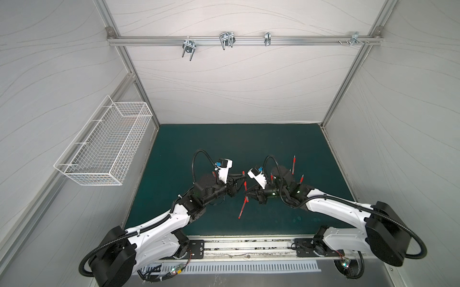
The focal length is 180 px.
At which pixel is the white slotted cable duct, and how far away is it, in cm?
(163, 268), 71.1 cm
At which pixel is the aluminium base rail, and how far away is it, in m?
(217, 249), 0.765 m
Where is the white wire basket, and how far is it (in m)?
(104, 151), 0.700 m
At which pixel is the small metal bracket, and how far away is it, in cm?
(267, 41), 79.7 cm
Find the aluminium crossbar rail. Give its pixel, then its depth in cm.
(112, 40), 78.7 cm
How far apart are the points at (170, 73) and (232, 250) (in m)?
0.932
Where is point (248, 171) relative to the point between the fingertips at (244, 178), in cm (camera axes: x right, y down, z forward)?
1.8, -3.4, -2.3
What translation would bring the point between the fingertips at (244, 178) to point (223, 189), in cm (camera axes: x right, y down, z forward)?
-8.3, 2.6, -8.2
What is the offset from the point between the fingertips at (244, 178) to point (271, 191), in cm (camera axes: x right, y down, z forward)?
10.7, 3.7, -6.1
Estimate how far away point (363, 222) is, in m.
0.450
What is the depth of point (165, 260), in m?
0.724
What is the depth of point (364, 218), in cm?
45.2
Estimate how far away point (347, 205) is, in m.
0.504
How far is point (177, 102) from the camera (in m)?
1.122
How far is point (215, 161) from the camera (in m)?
0.670
